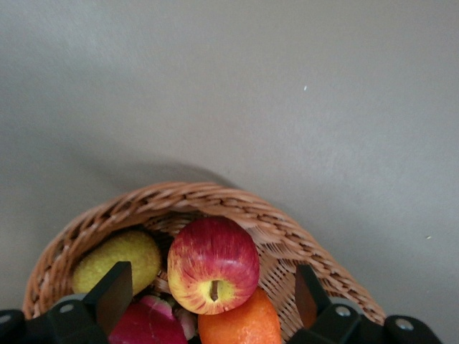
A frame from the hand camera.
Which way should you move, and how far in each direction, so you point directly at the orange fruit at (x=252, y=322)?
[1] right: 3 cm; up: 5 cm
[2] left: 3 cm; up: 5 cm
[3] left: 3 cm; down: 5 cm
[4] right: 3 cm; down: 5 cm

[4] right: 3 cm; down: 5 cm

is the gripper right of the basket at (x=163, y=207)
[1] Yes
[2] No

[1] Yes

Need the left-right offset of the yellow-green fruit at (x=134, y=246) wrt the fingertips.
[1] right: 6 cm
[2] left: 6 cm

[2] left: 6 cm

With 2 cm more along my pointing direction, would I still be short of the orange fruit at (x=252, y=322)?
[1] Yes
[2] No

[1] Yes

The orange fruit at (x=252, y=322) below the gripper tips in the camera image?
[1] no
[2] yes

[2] yes

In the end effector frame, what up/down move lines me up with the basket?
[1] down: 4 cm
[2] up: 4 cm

[2] up: 4 cm

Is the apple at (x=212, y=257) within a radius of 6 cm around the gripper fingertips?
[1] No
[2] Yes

[2] Yes

